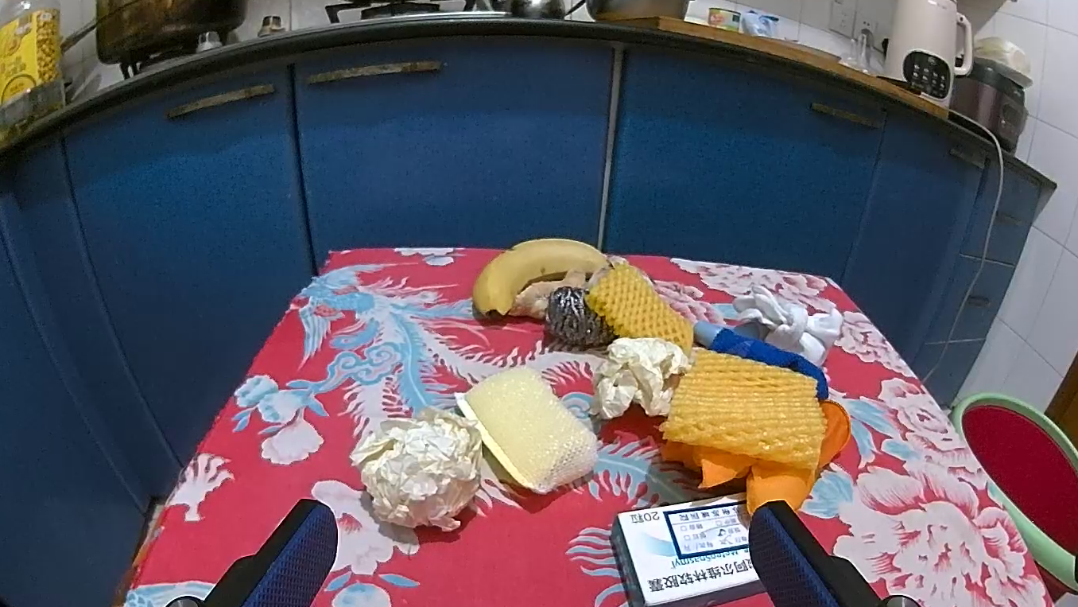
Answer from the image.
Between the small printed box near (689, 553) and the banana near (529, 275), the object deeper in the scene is the banana.
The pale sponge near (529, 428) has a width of 0.050 m.
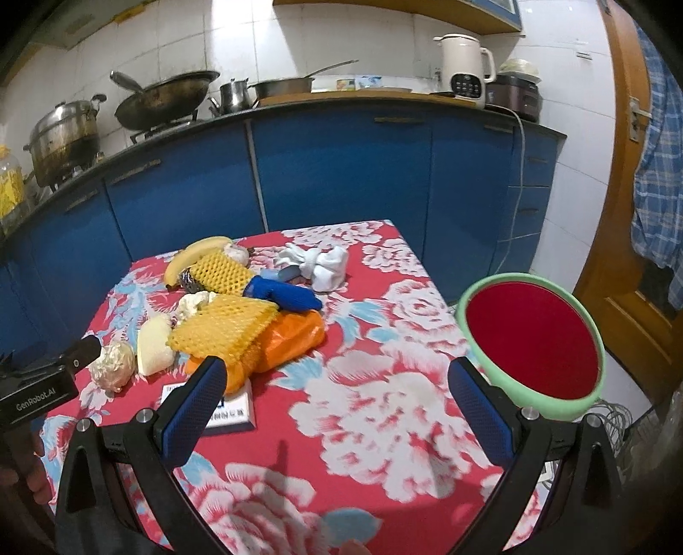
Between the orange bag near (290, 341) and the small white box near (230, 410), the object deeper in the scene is the orange bag.
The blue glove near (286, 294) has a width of 0.027 m.
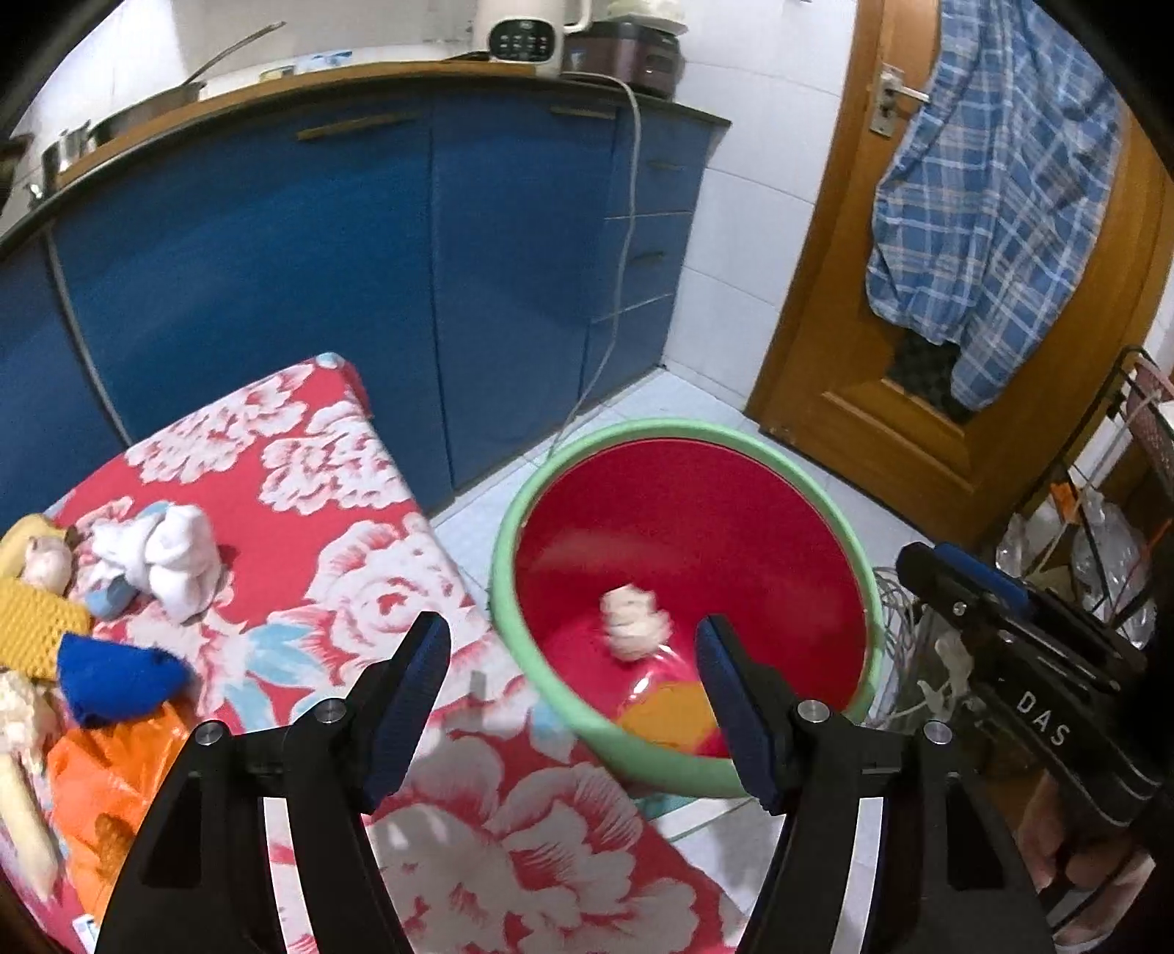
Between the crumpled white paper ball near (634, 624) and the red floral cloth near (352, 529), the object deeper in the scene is the crumpled white paper ball.
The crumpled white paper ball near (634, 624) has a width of 0.065 m.
